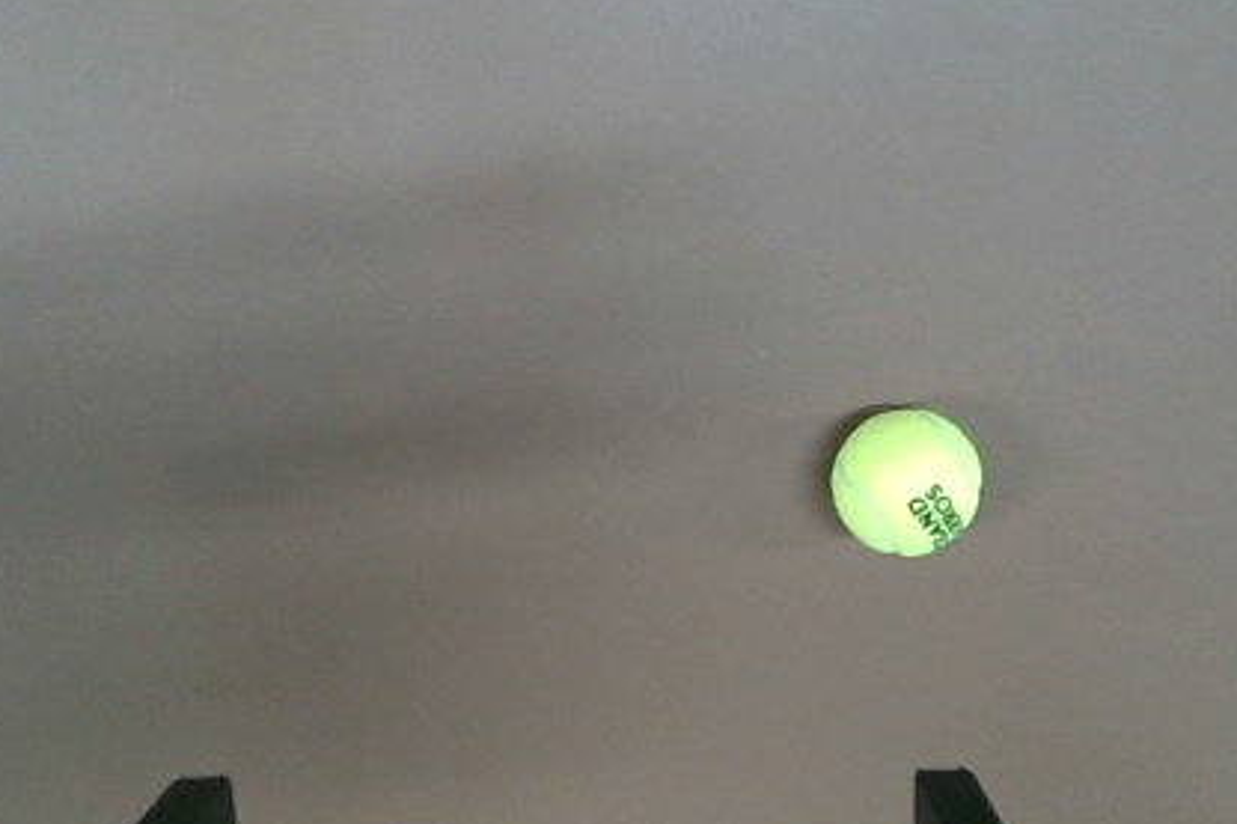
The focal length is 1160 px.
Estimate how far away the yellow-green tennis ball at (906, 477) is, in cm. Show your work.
True size ≈ 6.7 cm
Opposite edges: (906, 409), (906, 554)
Apparent size = 554 - 409 = 145 px
Depth = focal length × true size / apparent size = 1160 × 6.7 / 145 = 53.6 cm
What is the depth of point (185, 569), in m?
0.587
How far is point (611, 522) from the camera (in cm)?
58.0
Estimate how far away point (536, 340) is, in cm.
55.3
